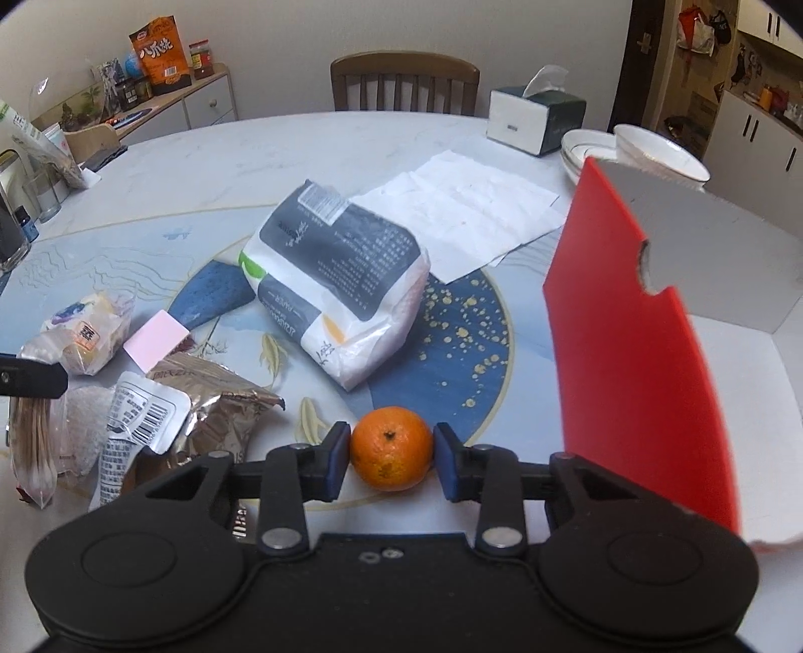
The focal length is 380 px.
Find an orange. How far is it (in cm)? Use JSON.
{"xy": [391, 440], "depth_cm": 13.1}
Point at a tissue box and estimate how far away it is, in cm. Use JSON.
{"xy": [533, 123], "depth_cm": 38.5}
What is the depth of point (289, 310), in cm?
20.5
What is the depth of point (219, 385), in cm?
16.7
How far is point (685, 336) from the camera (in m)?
0.092
